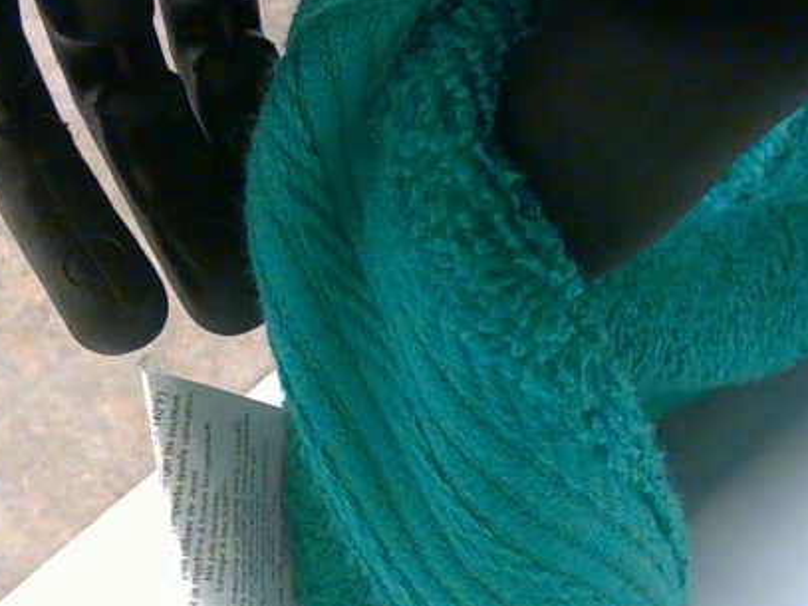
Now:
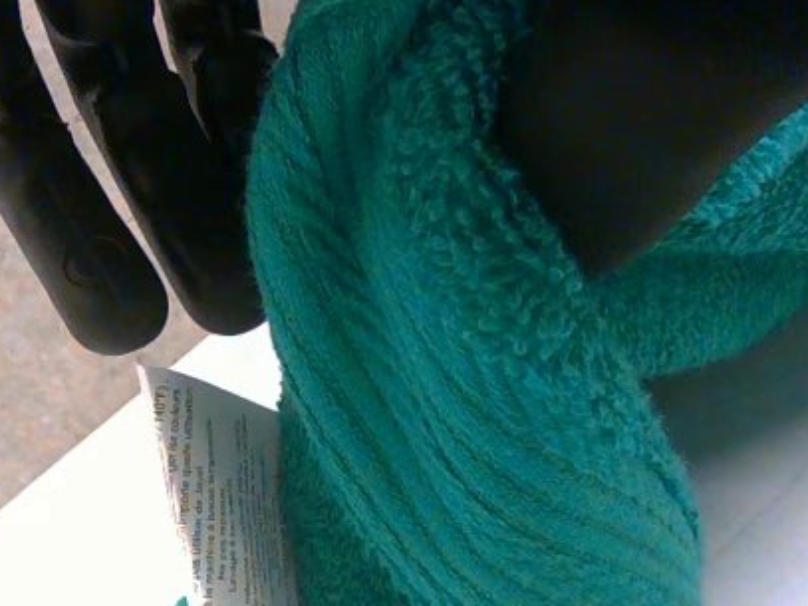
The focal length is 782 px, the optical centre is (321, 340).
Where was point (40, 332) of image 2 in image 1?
[82, 391]
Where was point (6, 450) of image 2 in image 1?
[48, 507]
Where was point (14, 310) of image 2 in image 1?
[57, 370]
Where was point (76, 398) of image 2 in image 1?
[116, 455]
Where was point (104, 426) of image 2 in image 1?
[143, 483]
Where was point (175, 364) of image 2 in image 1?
hidden
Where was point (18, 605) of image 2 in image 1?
out of view
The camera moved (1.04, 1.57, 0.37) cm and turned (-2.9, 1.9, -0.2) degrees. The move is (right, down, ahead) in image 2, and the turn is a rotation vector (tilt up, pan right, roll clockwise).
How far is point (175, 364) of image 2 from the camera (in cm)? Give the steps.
In image 1: hidden, so can't triangulate
Depth by eye ≈ 69.2 cm
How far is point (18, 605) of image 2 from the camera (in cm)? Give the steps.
In image 1: out of view, so can't triangulate
Depth by eye ≈ 49.4 cm
